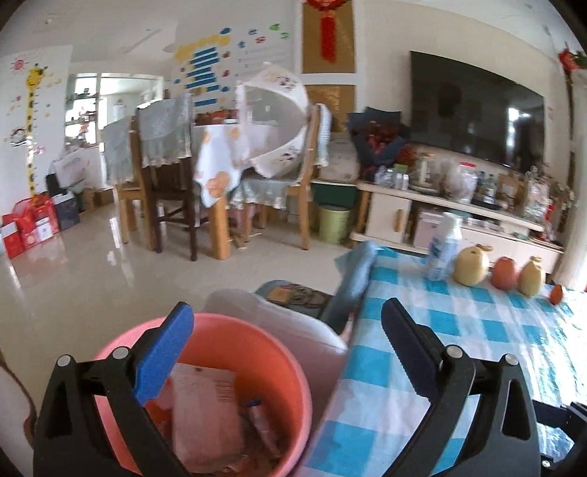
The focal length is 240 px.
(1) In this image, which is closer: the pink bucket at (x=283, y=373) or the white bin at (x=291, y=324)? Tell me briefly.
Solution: The pink bucket.
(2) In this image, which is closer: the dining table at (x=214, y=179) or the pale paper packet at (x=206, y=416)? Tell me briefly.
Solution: The pale paper packet.
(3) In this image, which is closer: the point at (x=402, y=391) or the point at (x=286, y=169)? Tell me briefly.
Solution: The point at (x=402, y=391).
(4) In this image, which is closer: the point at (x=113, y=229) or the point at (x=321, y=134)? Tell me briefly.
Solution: The point at (x=321, y=134).
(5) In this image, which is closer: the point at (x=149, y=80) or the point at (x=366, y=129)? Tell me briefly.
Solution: The point at (x=366, y=129).
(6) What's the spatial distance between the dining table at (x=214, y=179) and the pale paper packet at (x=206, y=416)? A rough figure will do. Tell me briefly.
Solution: Around 1106 mm.
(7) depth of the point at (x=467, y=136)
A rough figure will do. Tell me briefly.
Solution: About 1159 mm from the camera.
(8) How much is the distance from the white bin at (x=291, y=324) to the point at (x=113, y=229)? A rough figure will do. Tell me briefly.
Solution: 2220 mm or so.
